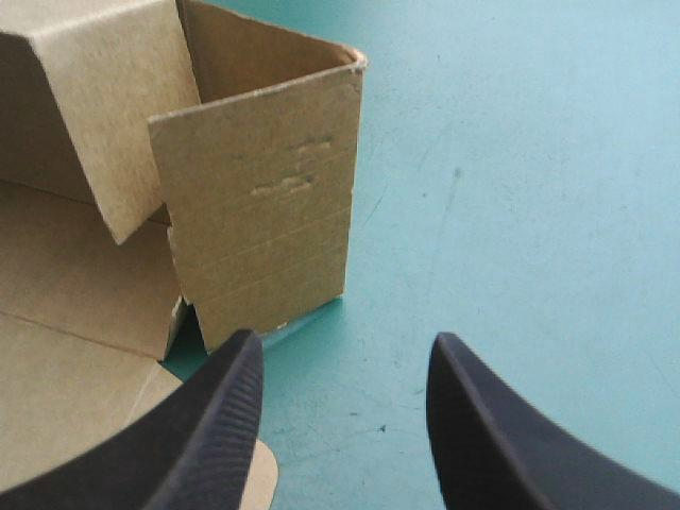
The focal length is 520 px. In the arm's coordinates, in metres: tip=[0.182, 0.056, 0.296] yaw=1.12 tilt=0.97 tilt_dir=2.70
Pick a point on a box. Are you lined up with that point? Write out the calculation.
Box: at (177, 149)
Going straight down, the gripper lands at: (340, 506)
Offset right in the picture: about -0.069 m
Offset up in the picture: about 0.106 m
Picture right, in the arm's axes = (cos(yaw), sin(yaw)) = (cos(1.12), sin(1.12)) = (0.436, 0.900)
Picture up, in the arm's axes = (-sin(yaw), cos(yaw)) = (-0.900, 0.436)
Move = offset right * picture right + offset up * picture up = -0.069 * (0.436, 0.900) + 0.106 * (-0.900, 0.436) = (-0.125, -0.016) m
Goal = tip + move = (0.182, 0.056) + (-0.125, -0.016) = (0.057, 0.040) m
Distance to move = sqrt((-0.125)^2 + (-0.016)^2) = 0.126 m
Lined up (within 0.02 m)? 0.126 >= 0.02, so no
